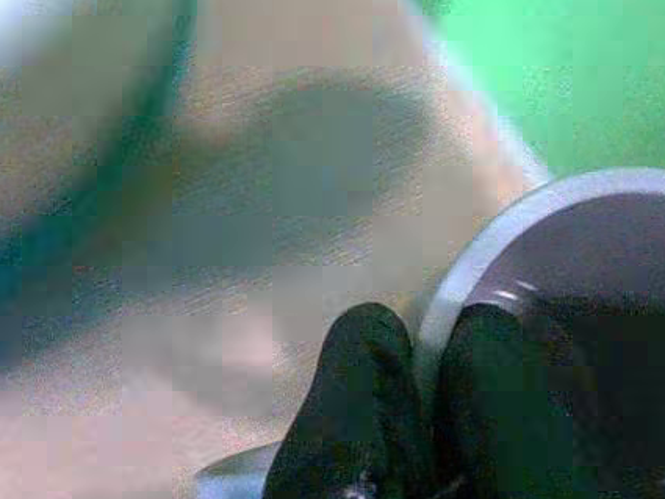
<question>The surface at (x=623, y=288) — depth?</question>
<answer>13.0cm.</answer>
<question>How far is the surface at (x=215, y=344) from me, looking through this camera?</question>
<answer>16.6cm.</answer>
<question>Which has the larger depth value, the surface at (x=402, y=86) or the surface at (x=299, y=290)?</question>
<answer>The surface at (x=402, y=86).</answer>
